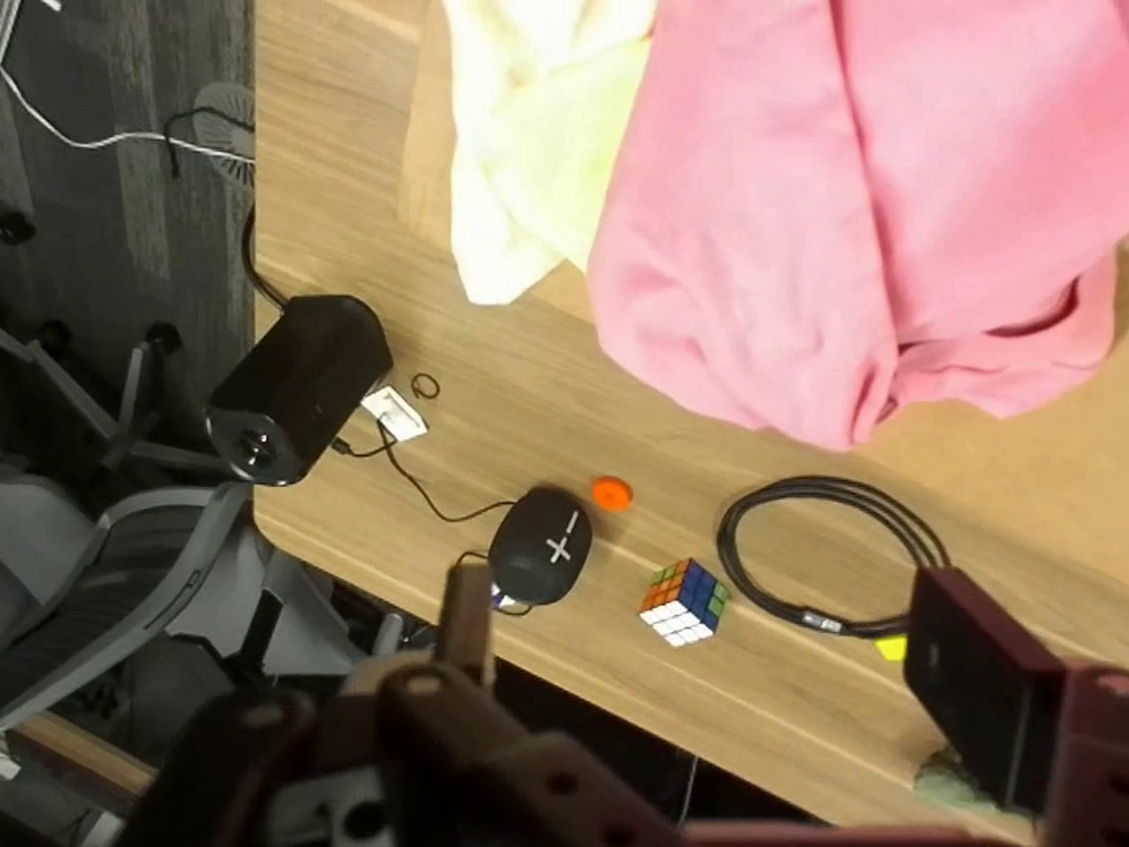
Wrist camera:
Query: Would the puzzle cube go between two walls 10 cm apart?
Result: Yep.
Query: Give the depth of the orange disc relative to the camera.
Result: 97.6 cm.
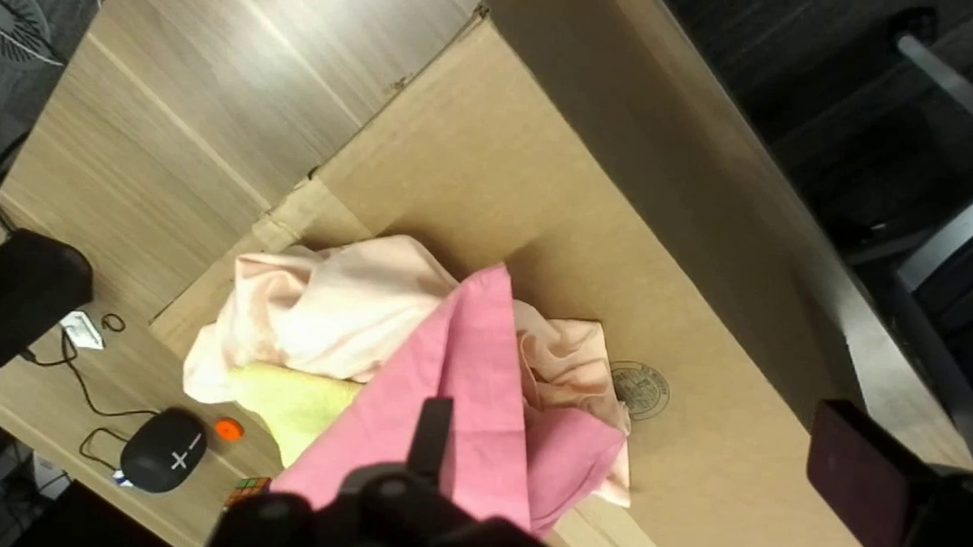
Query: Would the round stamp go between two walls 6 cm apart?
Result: Yep.
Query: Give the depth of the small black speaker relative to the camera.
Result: 94.8 cm.
